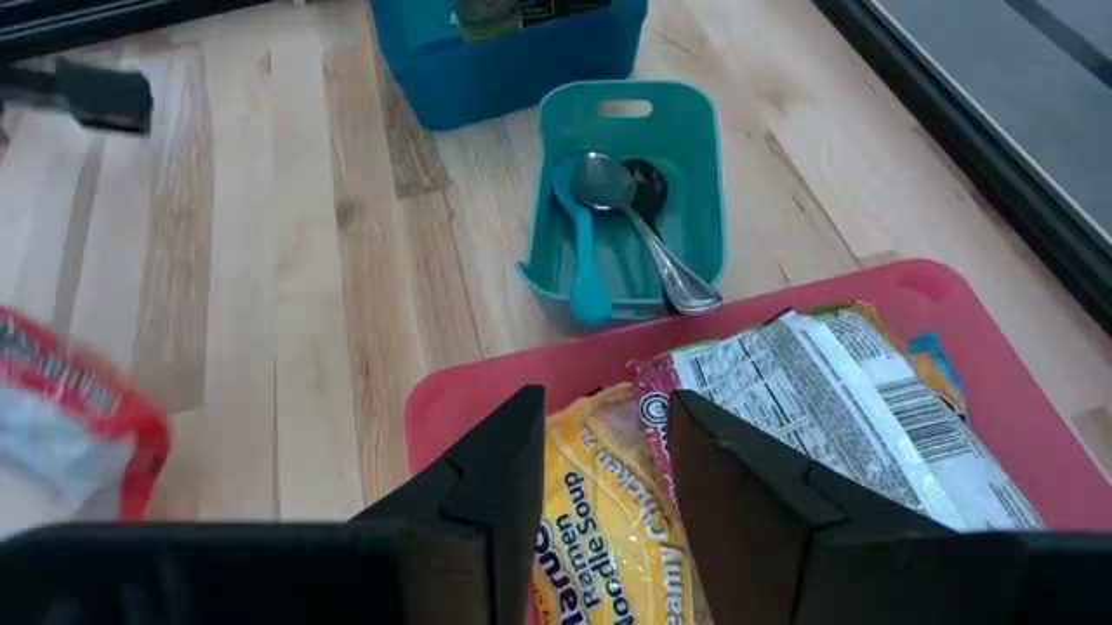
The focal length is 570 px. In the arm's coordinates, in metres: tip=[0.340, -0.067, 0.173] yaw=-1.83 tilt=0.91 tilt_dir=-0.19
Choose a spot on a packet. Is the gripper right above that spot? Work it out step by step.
Packet: pixel (612, 566)
Going straight down, the gripper lands at: (611, 542)
Offset right in the image ≈ 0.001 m
Offset up in the image ≈ -0.010 m
Image right, in the arm's axes = (cos(yaw), sin(yaw)) = (cos(-1.83), sin(-1.83)) = (-0.256, -0.967)
Image up, in the arm's axes = (-sin(yaw), cos(yaw)) = (0.967, -0.256)
Move = offset right × image right + offset up × image up = 0.001 × (-0.256, -0.967) + (-0.010) × (0.967, -0.256) = (-0.010, 0.002) m
Goal = tip + move = (0.340, -0.067) + (-0.010, 0.002) = (0.330, -0.065) m
Length of the move = √((-0.010)² + 0.002²) = 0.010 m
Lined up (within 0.02 m)? 0.010 < 0.02, so yes
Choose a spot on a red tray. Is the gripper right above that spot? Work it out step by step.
Red tray: pixel (921, 296)
Going straight down, the gripper lands at: (611, 542)
Offset right in the image ≈ 0.147 m
Offset up in the image ≈ 0.101 m
Image right, in the arm's axes = (cos(yaw), sin(yaw)) = (cos(-1.83), sin(-1.83)) = (-0.256, -0.967)
Image up, in the arm's axes = (-sin(yaw), cos(yaw)) = (0.967, -0.256)
Move = offset right × image right + offset up × image up = 0.147 × (-0.256, -0.967) + 0.101 × (0.967, -0.256) = (0.060, -0.168) m
Goal = tip + move = (0.340, -0.067) + (0.060, -0.168) = (0.400, -0.235) m
Length of the move = √(0.060² + (-0.168)²) = 0.178 m
Lined up (within 0.02 m)? 0.178 ≥ 0.02, so no
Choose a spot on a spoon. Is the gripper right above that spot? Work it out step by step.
Spoon: pixel (603, 184)
Going straight down, the gripper lands at: (611, 542)
Offset right in the image ≈ 0.005 m
Offset up in the image ≈ 0.215 m
Image right, in the arm's axes = (cos(yaw), sin(yaw)) = (cos(-1.83), sin(-1.83)) = (-0.256, -0.967)
Image up, in the arm's axes = (-sin(yaw), cos(yaw)) = (0.967, -0.256)
Move = offset right × image right + offset up × image up = 0.005 × (-0.256, -0.967) + 0.215 × (0.967, -0.256) = (0.207, -0.060) m
Goal = tip + move = (0.340, -0.067) + (0.207, -0.060) = (0.547, -0.127) m
Length of the move = √(0.207² + (-0.060)²) = 0.216 m
Lined up (within 0.02 m)? 0.216 ≥ 0.02, so no
